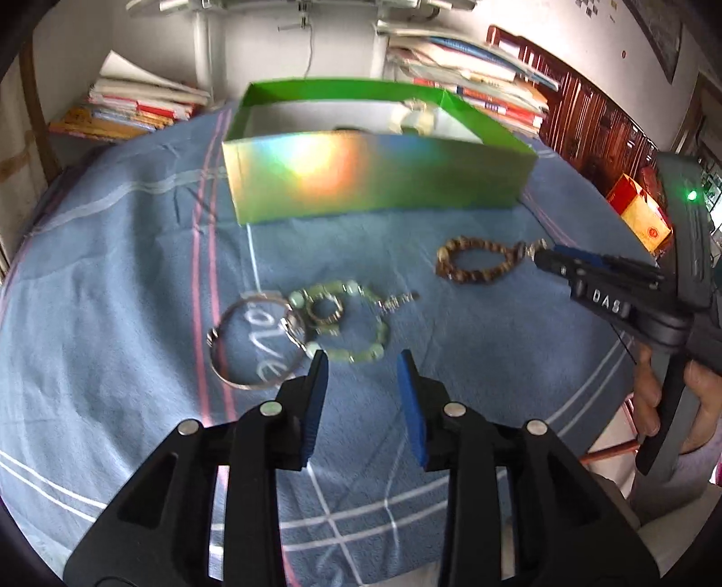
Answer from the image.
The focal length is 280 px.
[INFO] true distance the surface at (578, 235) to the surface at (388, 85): 12.4 inches
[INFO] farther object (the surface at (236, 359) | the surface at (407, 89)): the surface at (407, 89)
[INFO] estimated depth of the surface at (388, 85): 11.8 inches
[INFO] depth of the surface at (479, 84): 13.7 inches
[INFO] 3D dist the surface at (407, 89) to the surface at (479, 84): 6.3 inches
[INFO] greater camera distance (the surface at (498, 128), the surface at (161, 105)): the surface at (161, 105)
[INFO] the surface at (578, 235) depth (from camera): 10.4 inches
